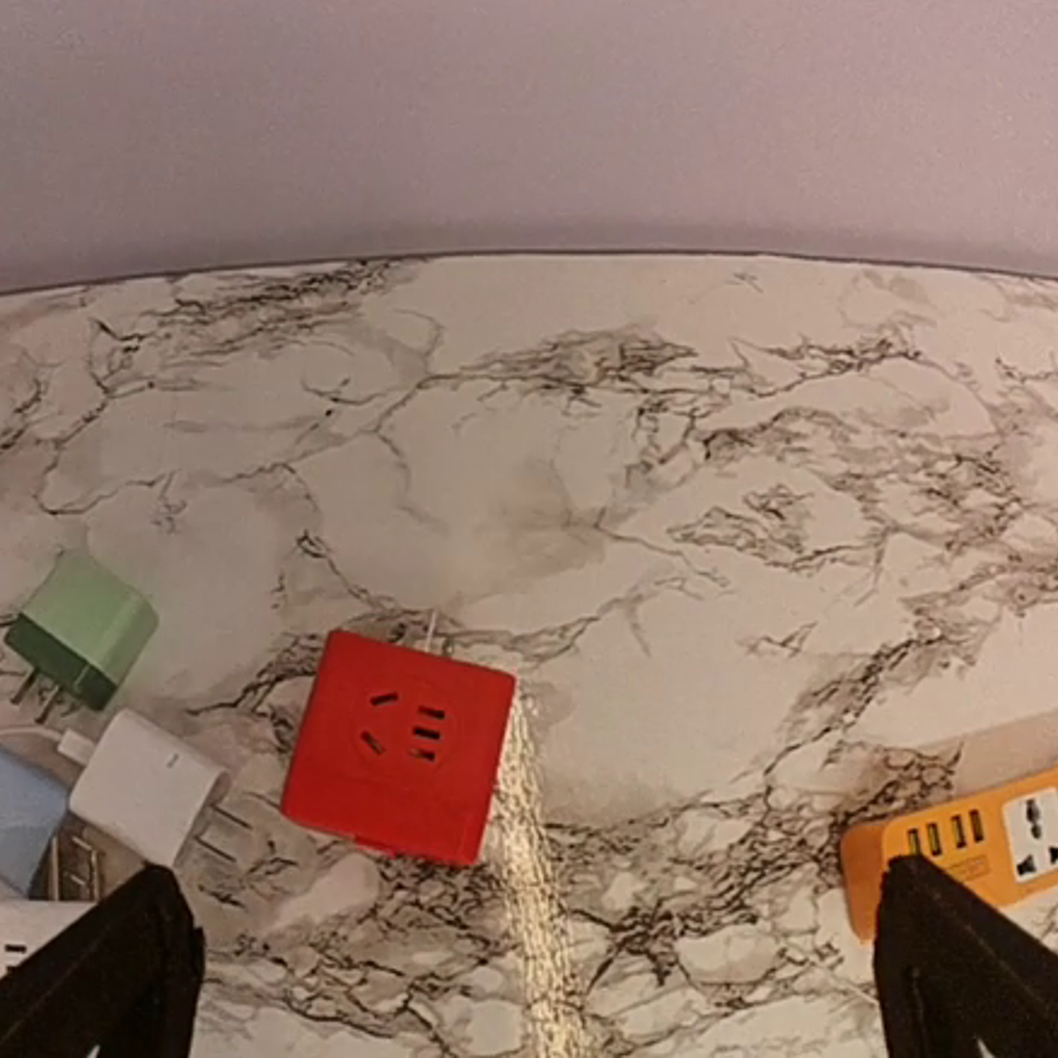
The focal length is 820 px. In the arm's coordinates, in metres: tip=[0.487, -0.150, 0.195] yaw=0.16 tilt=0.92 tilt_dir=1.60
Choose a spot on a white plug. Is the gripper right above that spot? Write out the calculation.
White plug: at (150, 791)
Going straight down, the gripper lands at: (447, 901)
Error right in the image ≈ -0.100 m
Error up in the image ≈ 0.030 m
Image right, in the arm's axes = (cos(yaw), sin(yaw)) = (cos(0.16), sin(0.16)) = (0.987, 0.159)
Image up, in the arm's axes = (-sin(yaw), cos(yaw)) = (-0.159, 0.987)
Move = error right · image right + error up · image up = -0.100 · (0.987, 0.159) + 0.030 · (-0.159, 0.987) = (-0.103, 0.014) m
Goal = tip + move = (0.487, -0.150) + (-0.103, 0.014) = (0.384, -0.136) m
Distance to move = √((-0.103)² + 0.014²) = 0.104 m
Lined up (within 0.02 m)? 0.104 ≥ 0.02, so no
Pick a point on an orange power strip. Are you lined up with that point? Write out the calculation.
Orange power strip: at (1030, 834)
Going straight down, the gripper lands at: (447, 901)
Error right in the image ≈ 0.229 m
Error up in the image ≈ 0.005 m
Image right, in the arm's axes = (cos(yaw), sin(yaw)) = (cos(0.16), sin(0.16)) = (0.987, 0.159)
Image up, in the arm's axes = (-sin(yaw), cos(yaw)) = (-0.159, 0.987)
Move = error right · image right + error up · image up = 0.229 · (0.987, 0.159) + 0.005 · (-0.159, 0.987) = (0.225, 0.041) m
Goal = tip + move = (0.487, -0.150) + (0.225, 0.041) = (0.712, -0.109) m
Distance to move = √(0.225² + 0.041²) = 0.229 m
Lined up (within 0.02 m)? 0.229 ≥ 0.02, so no
